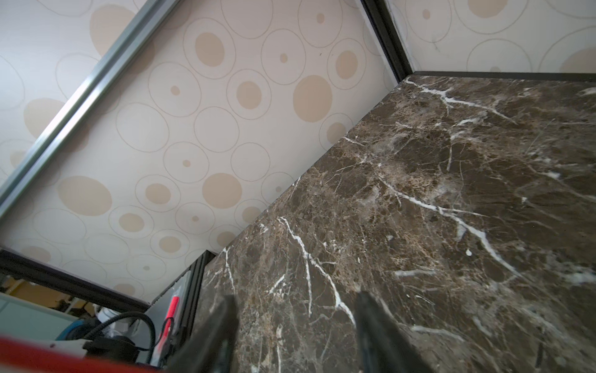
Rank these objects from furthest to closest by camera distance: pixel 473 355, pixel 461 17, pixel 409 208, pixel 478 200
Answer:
pixel 461 17
pixel 409 208
pixel 478 200
pixel 473 355

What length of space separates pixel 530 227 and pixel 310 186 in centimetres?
34.1

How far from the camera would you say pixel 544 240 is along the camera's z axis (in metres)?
0.181

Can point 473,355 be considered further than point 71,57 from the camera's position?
No

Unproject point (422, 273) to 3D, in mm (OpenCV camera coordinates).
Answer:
(135, 91, 227)

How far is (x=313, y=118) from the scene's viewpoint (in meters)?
0.554

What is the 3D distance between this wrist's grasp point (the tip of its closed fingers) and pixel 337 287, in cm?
21.2

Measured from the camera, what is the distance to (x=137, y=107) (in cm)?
45.7

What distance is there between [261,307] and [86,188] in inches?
20.00

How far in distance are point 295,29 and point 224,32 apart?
6.02 inches

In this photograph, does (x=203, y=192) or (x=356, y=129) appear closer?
(x=356, y=129)

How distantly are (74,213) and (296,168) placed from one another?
57.2 cm

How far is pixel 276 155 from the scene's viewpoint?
574 mm

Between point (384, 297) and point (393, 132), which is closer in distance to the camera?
point (384, 297)

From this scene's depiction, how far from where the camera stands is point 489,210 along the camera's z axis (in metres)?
0.220

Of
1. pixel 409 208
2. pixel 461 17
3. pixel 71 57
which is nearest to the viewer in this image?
pixel 409 208

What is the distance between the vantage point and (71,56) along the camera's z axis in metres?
0.398

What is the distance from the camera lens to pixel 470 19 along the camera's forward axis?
333 mm

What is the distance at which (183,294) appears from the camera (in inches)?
22.30

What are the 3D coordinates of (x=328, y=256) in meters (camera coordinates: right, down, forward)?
(0.049, 0.105, 0.323)

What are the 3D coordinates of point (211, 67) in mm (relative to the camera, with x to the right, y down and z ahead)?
(-189, -238, 457)

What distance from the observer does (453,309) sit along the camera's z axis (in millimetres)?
193

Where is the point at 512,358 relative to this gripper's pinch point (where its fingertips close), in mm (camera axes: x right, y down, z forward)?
(161, 71, 60)

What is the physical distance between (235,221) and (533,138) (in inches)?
24.48

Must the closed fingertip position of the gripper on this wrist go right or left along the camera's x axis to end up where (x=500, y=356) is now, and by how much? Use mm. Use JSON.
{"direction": "right", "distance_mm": 156}

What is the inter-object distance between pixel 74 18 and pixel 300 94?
44.2cm

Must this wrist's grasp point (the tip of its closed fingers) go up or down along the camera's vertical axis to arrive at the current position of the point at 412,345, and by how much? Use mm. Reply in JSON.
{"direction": "down", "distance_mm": 92}
